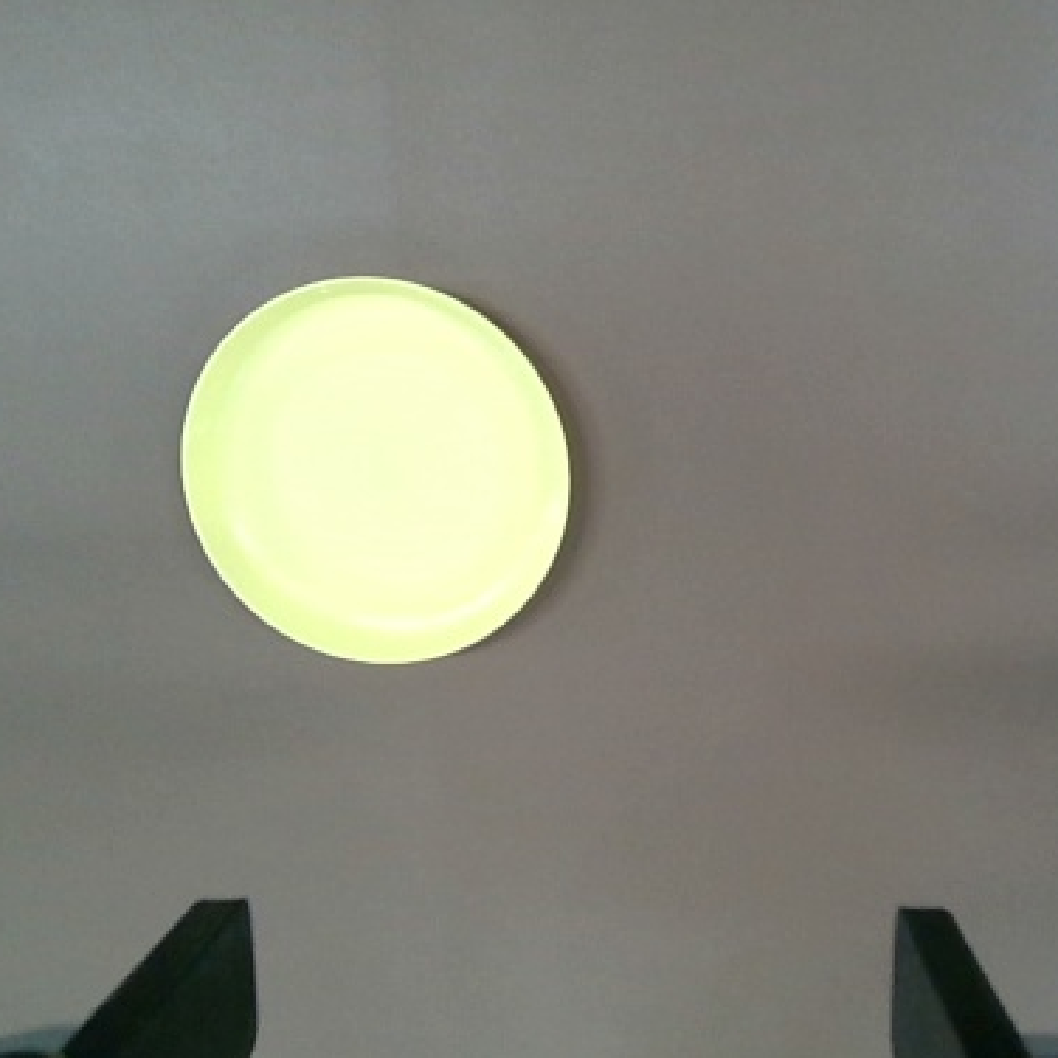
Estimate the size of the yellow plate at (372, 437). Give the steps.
Real size ≈ 18.5 cm
Edge pixels: (184, 471), (569, 471)
Size in pixels = 569 − 184 = 385 px
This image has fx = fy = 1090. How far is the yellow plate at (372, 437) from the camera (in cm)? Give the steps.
Distance = focal length × real size / size in pixels = 1090 × 18.5 / 385 = 52.4 cm
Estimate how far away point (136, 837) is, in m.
0.582
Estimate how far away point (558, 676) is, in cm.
55.1
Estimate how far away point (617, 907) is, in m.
0.579
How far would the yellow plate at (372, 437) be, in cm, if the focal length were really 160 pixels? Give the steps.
Distance = focal length × real size / size in pixels = 160 × 18.5 / 385 = 7.7 cm
